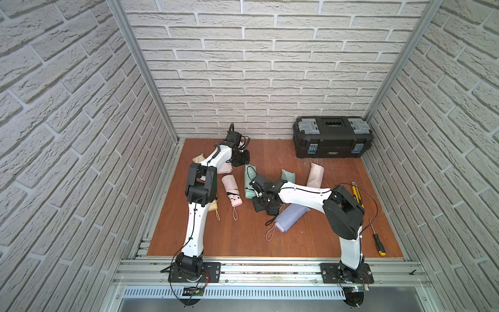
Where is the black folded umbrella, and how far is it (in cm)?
(269, 222), 88.4 cm
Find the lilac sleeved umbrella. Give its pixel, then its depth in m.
(291, 214), 0.889 m
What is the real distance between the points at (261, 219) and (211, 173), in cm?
40.9
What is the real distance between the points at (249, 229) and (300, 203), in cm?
37.0
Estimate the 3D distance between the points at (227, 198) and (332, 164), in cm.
63.6
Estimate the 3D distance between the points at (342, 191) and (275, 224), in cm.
42.5
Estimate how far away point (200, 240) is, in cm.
66.8
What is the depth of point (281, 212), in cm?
90.3
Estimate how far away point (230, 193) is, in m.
0.94
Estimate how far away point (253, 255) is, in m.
0.80
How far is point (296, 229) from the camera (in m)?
0.87
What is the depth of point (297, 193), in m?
0.60
